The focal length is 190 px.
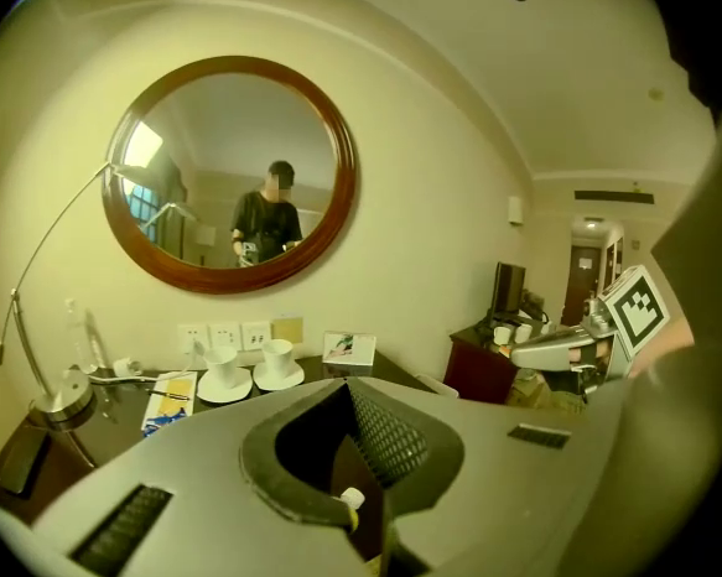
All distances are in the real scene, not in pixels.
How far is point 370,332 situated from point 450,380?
2.514 ft

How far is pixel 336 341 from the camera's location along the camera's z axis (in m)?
0.604

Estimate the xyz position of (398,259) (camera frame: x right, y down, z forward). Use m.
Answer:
(0.159, -0.124, 0.787)

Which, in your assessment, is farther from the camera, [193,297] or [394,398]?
[193,297]

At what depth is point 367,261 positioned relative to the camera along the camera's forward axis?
0.702m

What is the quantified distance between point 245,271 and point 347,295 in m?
0.353

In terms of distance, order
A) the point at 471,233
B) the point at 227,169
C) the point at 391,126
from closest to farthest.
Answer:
1. the point at 227,169
2. the point at 391,126
3. the point at 471,233

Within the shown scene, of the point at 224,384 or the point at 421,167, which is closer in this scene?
the point at 224,384

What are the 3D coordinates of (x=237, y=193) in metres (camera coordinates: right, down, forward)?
(-0.341, -0.265, 0.421)

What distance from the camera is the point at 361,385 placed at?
0.327 ft

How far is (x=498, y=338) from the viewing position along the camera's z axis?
37.89 inches

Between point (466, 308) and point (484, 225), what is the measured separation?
2.059 feet

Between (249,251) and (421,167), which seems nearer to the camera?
(249,251)

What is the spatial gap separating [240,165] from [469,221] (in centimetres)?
124.9

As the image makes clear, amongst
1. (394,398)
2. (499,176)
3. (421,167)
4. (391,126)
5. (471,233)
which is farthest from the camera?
(499,176)

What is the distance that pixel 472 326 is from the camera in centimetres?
130.1

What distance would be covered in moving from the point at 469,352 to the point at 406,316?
1.707 feet

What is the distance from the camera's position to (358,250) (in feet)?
2.213

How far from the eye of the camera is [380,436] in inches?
2.97

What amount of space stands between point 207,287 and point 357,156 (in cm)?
66.6

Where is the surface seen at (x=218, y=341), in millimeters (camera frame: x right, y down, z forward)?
(-421, 162, 459)

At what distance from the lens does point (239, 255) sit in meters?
0.454

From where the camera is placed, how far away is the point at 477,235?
117.0 centimetres
